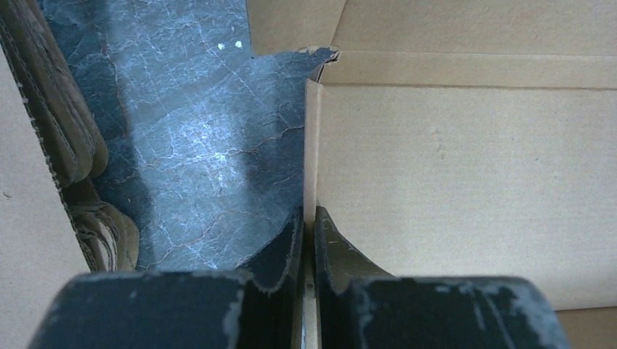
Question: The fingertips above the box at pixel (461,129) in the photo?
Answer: no

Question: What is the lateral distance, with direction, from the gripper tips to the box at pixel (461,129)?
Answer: right: 7.3 cm

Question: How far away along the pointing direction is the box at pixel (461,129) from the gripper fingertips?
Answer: about 3.2 cm

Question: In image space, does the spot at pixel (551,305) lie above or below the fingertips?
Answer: below

